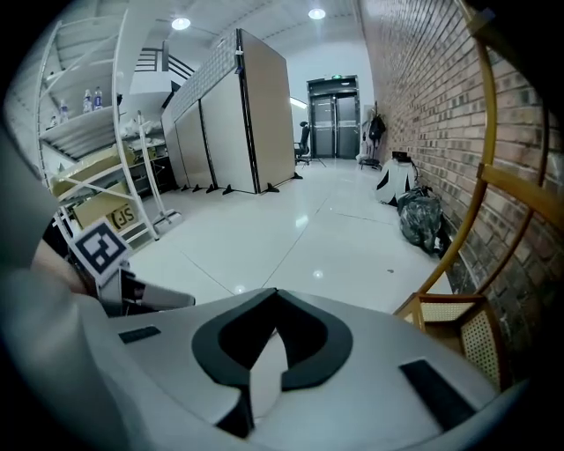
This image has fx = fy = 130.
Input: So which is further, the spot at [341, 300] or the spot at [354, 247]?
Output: spot at [354, 247]
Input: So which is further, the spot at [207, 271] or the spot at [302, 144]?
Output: spot at [302, 144]
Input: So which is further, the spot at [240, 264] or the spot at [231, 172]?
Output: spot at [231, 172]
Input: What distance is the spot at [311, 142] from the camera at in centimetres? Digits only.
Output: 472.8
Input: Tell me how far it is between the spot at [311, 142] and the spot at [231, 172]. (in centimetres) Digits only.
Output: 455.6
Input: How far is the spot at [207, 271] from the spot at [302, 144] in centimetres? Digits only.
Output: 355.7
